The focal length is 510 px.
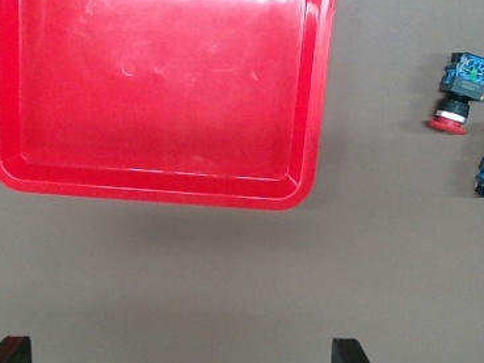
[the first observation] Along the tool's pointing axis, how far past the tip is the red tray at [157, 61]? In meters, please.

0.37 metres

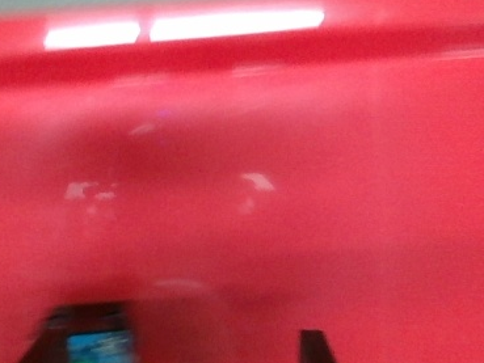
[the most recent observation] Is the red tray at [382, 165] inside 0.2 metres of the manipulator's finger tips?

Yes

